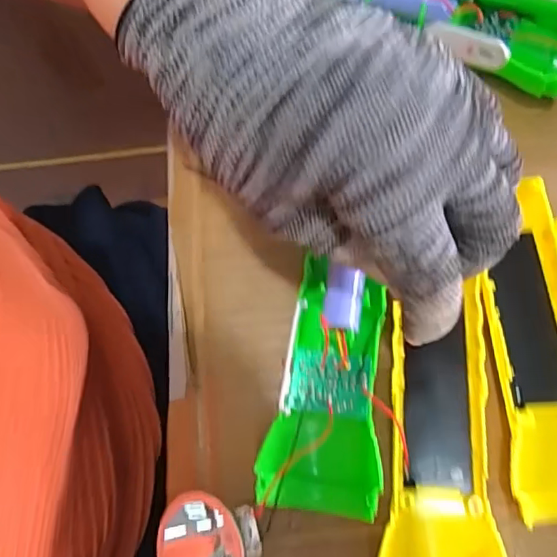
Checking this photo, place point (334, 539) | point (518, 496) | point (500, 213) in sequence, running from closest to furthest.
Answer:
point (500, 213)
point (518, 496)
point (334, 539)

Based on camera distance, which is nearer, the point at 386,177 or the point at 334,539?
the point at 386,177

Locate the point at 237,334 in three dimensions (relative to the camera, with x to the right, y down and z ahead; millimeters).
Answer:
(-20, 28, 273)

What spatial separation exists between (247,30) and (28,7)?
502 millimetres

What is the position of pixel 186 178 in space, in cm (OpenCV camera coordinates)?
(-5.2, -5.8, 30.0)

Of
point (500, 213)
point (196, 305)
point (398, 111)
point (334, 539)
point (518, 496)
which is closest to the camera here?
point (398, 111)

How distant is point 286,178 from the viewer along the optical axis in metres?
0.15

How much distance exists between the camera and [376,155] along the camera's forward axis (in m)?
0.13

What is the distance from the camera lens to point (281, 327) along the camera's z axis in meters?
0.27

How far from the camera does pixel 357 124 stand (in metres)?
0.13

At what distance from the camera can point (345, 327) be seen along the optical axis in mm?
238

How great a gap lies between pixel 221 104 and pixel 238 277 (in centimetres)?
13.9

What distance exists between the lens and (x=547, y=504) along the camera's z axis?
23.4 centimetres

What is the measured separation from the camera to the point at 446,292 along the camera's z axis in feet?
0.53

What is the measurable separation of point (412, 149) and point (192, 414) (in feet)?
0.60

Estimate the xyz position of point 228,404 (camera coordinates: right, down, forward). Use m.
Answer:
(-0.024, 0.061, 0.264)

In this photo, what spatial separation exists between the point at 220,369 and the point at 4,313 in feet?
0.34

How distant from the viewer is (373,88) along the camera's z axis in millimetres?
133

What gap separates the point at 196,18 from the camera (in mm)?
150

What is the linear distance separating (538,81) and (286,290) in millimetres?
183

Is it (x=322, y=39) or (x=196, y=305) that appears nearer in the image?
(x=322, y=39)

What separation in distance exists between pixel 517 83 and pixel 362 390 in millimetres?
199
